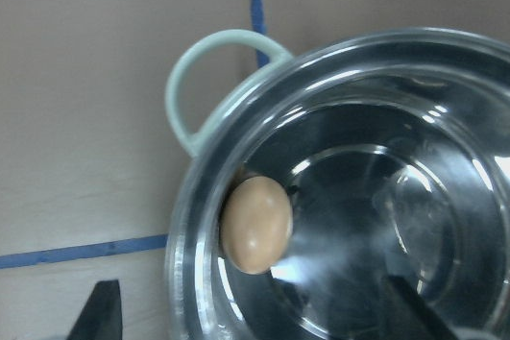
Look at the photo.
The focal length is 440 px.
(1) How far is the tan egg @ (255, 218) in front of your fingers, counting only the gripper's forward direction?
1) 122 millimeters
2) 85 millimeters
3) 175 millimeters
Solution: 1
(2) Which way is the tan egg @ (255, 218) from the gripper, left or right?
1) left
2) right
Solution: 2
